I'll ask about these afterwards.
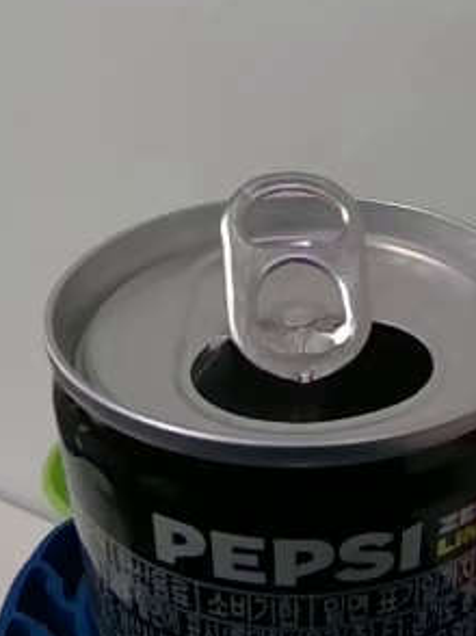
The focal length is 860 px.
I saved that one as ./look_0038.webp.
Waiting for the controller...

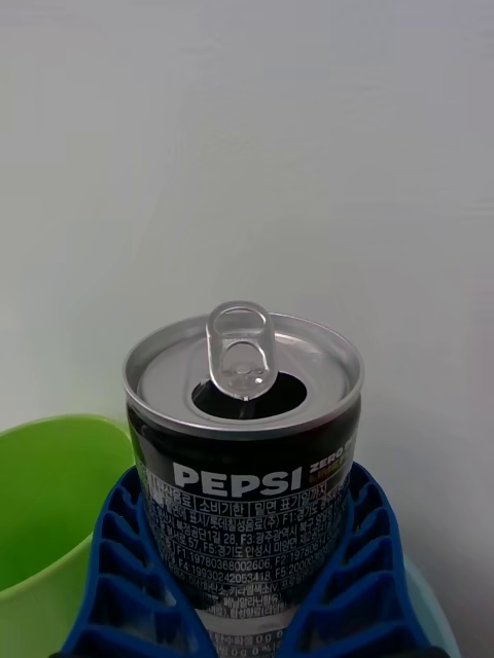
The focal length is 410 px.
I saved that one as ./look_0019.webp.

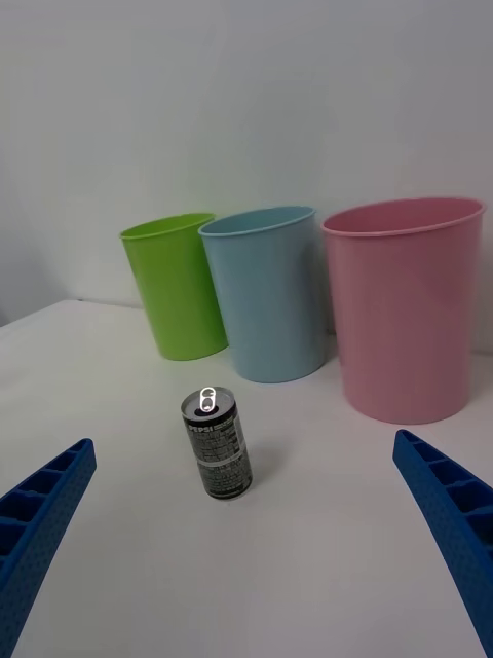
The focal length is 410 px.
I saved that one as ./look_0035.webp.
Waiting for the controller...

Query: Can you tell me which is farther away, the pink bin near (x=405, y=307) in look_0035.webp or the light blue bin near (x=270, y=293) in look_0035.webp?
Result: The farther one is the light blue bin.
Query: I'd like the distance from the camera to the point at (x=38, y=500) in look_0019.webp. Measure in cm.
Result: 34.9 cm, roughly.
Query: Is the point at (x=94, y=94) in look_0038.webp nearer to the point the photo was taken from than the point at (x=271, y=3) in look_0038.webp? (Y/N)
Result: N
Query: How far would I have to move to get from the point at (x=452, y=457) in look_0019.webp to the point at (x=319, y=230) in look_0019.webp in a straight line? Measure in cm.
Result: ~13.2 cm
